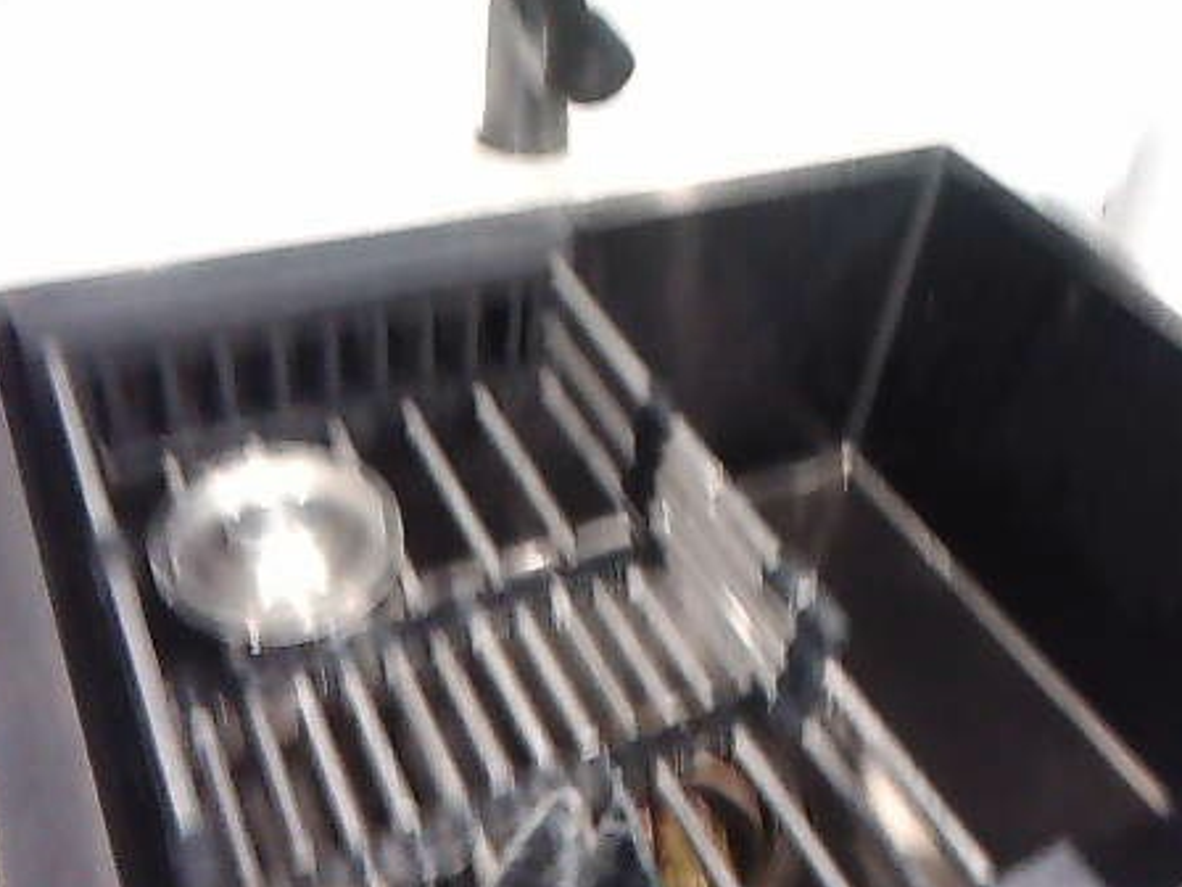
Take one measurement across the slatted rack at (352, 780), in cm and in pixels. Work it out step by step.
Physical span ~ 19.5 cm
Opposite edges: (147, 735), (796, 570)
Apparent span = sqrt((796 - 147)**2 + (735 - 570)**2) = 670 px
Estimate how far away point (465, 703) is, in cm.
40.5
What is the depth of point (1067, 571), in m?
0.614
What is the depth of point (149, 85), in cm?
53.8
